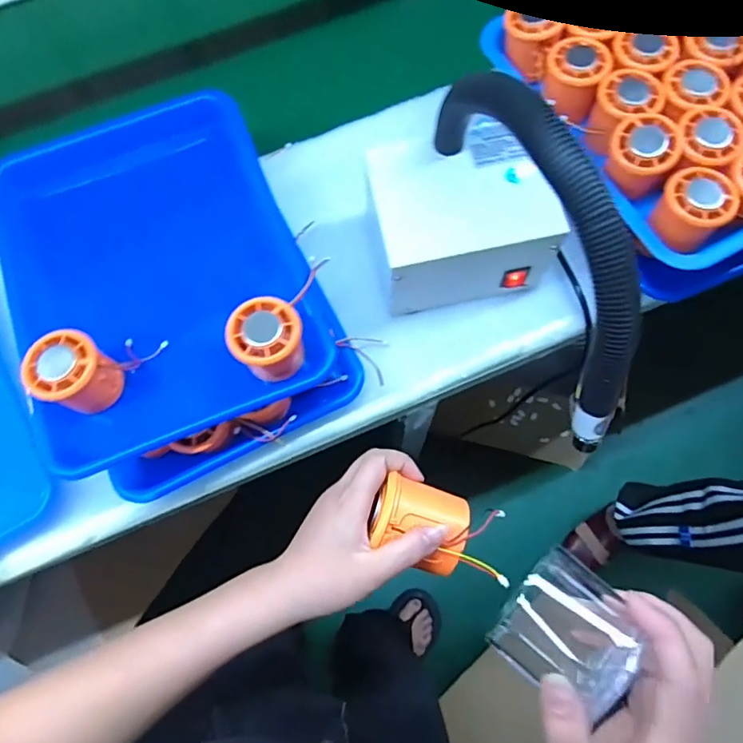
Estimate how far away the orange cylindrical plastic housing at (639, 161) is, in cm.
47.4
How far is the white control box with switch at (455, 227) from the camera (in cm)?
51.7
